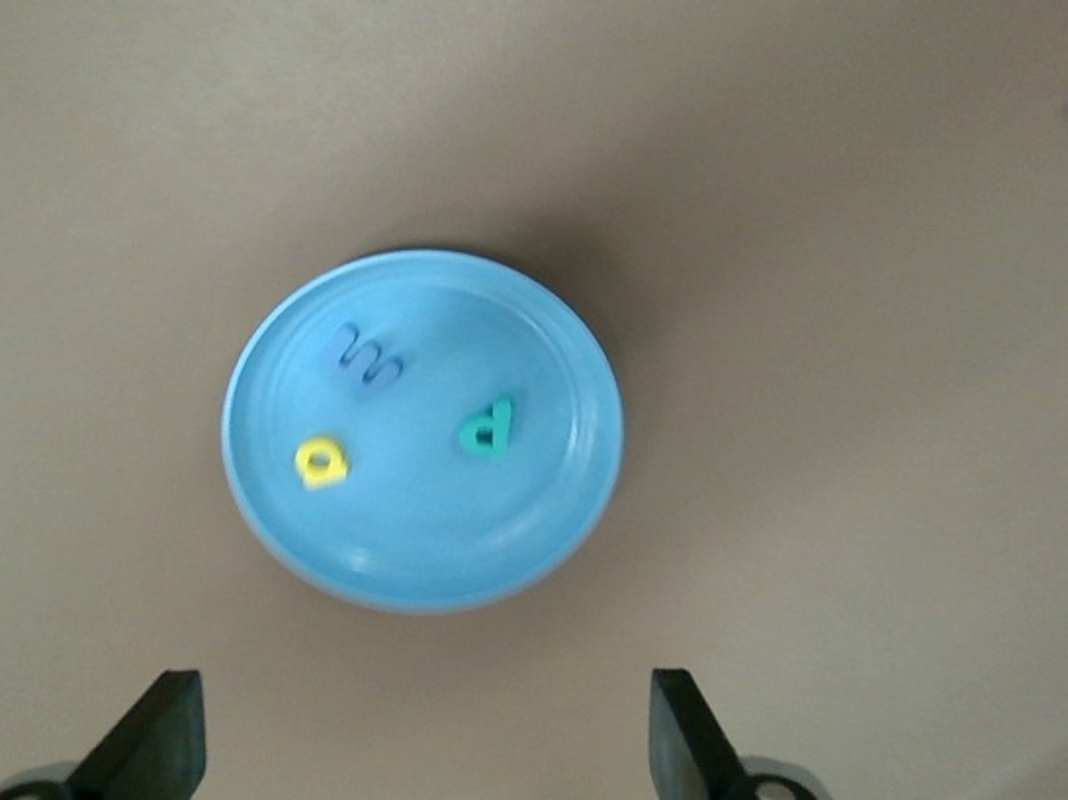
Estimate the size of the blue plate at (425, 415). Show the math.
Actual size ≈ 19.7 cm
Edges: (223, 431), (623, 431)
Size in pixels = 623 − 223 = 400 px
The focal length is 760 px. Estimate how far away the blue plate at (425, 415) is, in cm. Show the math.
Distance from the camera = focal length × actual size / size in pixels = 760 × 19.7 / 400 = 37.4 cm
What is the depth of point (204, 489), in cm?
40.9
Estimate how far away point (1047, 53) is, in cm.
35.2
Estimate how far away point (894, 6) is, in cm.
34.0
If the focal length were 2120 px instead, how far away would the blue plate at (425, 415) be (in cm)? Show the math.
Distance from the camera = focal length × actual size / size in pixels = 2120 × 19.7 / 400 = 104.4 cm
